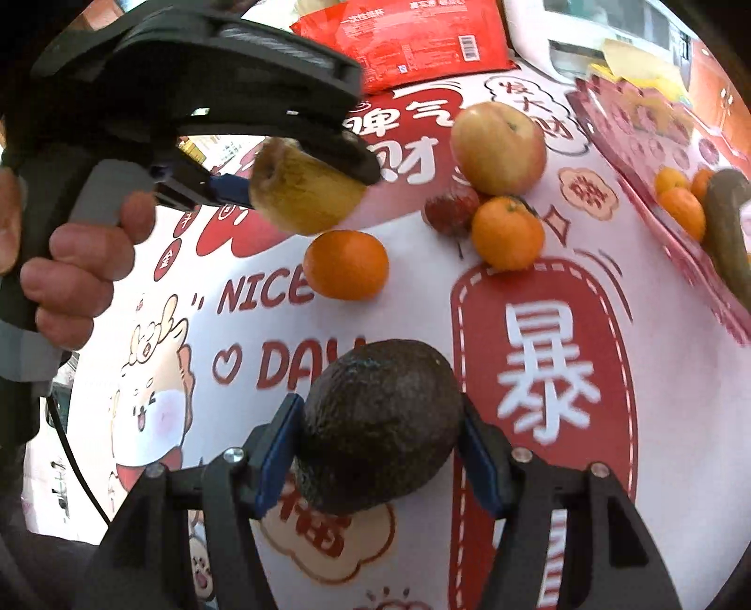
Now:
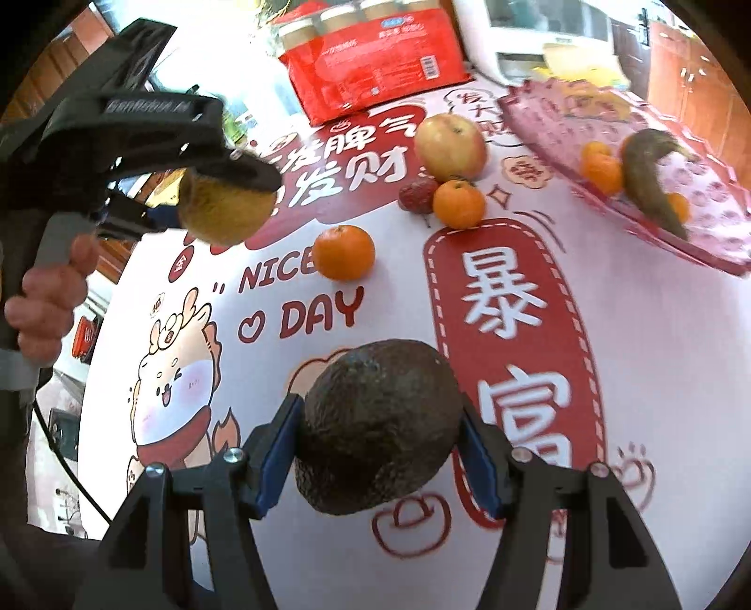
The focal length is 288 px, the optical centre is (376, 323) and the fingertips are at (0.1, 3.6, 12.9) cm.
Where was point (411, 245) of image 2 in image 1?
[435, 281]
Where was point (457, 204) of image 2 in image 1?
[509, 239]
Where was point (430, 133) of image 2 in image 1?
[477, 125]
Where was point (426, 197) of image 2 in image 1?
[463, 217]
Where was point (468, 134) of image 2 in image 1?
[526, 132]
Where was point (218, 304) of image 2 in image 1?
[195, 322]
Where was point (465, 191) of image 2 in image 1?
[522, 221]
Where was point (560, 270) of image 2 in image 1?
[624, 347]
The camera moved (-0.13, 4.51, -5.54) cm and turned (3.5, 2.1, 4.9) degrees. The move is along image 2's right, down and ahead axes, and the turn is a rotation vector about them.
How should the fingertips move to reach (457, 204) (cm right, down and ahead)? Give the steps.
In image 1: (509, 239)
Lens distortion: too large to triangulate
Estimated depth ≈ 18.5 cm
Right of the camera ≈ 5.8 cm
Down from the camera ≈ -8.4 cm
Offset = (right, down, depth) - fingertips = (5.8, -8.4, 18.5) - (0.1, 3.6, 12.9) = (5.7, -12.0, 5.6) cm
Would closing now pinch that exact spot? no
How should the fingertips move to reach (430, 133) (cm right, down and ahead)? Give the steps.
In image 1: (477, 125)
Lens distortion: too large to triangulate
Estimated depth ≈ 19.6 cm
Right of the camera ≈ 4.4 cm
Down from the camera ≈ -15.6 cm
Offset = (right, down, depth) - fingertips = (4.4, -15.6, 19.6) - (0.1, 3.6, 12.9) = (4.3, -19.2, 6.7) cm
Would closing now pinch that exact spot? no
